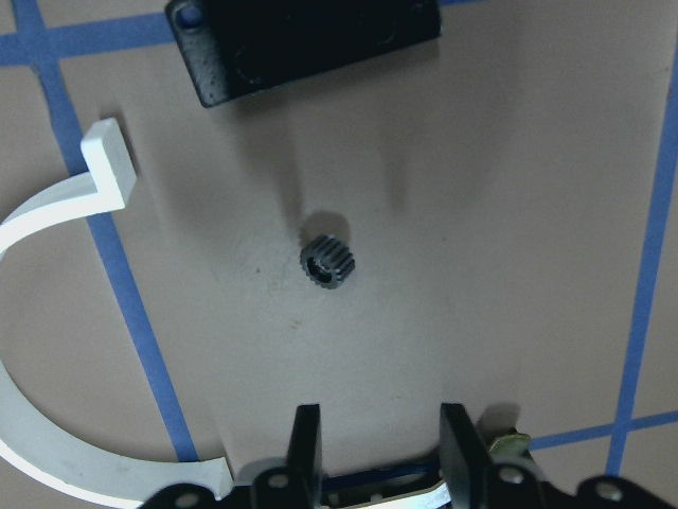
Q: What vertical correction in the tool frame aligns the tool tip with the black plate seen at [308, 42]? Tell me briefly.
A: 13 cm up in the tool frame.
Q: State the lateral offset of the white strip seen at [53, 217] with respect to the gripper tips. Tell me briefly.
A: Should be 11 cm to the left.
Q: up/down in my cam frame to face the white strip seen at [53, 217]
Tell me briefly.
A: Up, in the camera frame.
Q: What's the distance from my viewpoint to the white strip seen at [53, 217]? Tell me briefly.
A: Roughly 17 cm from the viewpoint.
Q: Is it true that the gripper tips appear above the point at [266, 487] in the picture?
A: Yes.
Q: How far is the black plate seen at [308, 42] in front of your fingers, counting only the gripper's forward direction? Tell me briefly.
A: Close to 2 cm.
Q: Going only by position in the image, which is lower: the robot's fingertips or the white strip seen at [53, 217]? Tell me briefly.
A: In the image, the robot's fingertips appear lower than the white strip seen at [53, 217].
